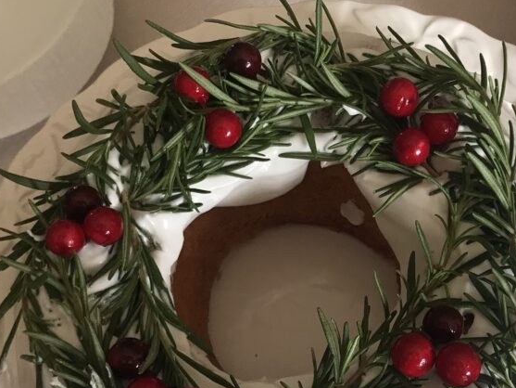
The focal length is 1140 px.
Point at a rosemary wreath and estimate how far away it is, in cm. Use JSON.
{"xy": [347, 351], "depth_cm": 36.3}
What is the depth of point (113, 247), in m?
0.389
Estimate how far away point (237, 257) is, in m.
0.477
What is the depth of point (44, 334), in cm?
37.8
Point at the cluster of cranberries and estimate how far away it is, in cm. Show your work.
Pixel: (221, 118)
Edges: (206, 140), (236, 43)
Size in pixels = sqrt((236 - 206)**2 + (140 - 43)**2) = 102 px
Physical size ~ 3.5 cm
Distance from the camera = focal length * physical size / size in pixels = 1140 * 3.5 / 102 = 39.1 cm
